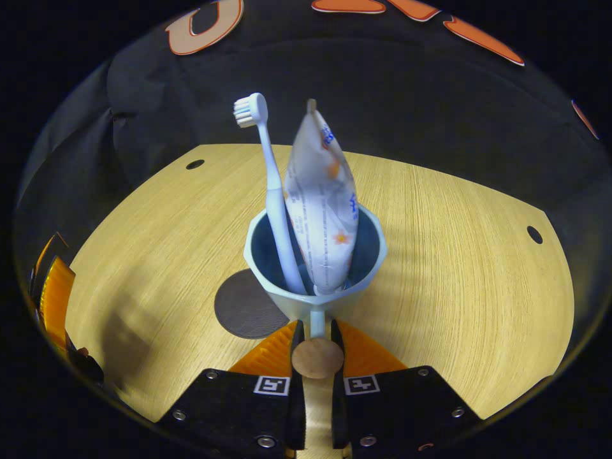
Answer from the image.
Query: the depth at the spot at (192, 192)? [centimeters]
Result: I'd estimate 37.2 cm.
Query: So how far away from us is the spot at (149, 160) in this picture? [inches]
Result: Looks like 19.2 in.
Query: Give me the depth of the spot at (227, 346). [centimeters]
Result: Close to 16.2 cm.
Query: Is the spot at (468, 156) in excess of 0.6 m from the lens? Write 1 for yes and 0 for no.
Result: 0
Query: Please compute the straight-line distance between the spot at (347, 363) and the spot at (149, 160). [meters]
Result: They're about 0.733 m apart.
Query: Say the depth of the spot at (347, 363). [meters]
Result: 0.075 m or so.
